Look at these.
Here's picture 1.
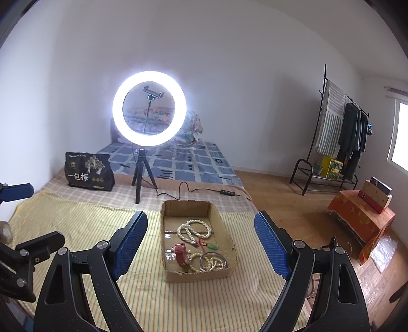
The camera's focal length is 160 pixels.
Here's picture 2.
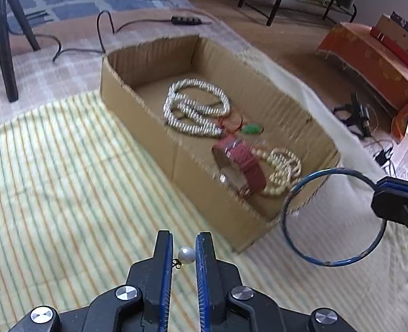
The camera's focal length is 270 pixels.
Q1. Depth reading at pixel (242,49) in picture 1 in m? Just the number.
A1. 1.39

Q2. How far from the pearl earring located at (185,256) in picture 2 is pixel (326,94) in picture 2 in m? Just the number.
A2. 1.38

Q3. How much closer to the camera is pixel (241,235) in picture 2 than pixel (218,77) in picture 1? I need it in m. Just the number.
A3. 1.30

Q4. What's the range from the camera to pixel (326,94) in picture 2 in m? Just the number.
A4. 1.28

